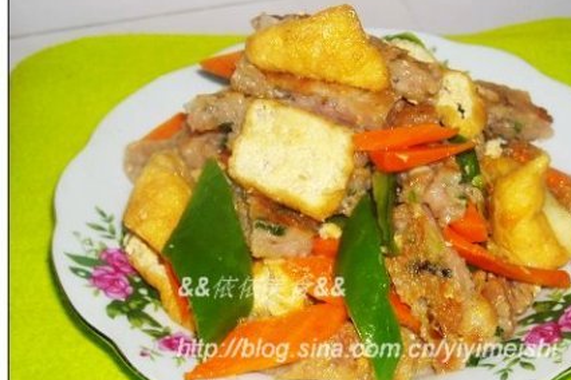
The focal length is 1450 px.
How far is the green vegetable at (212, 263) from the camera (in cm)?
50.7
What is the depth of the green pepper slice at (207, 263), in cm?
50.7
